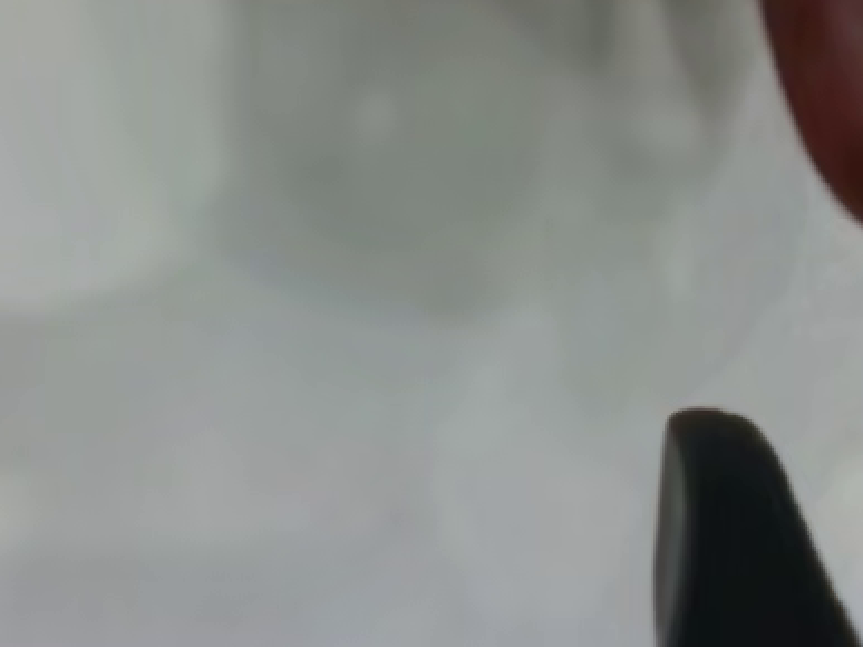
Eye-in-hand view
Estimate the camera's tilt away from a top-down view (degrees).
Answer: Roughly 24°
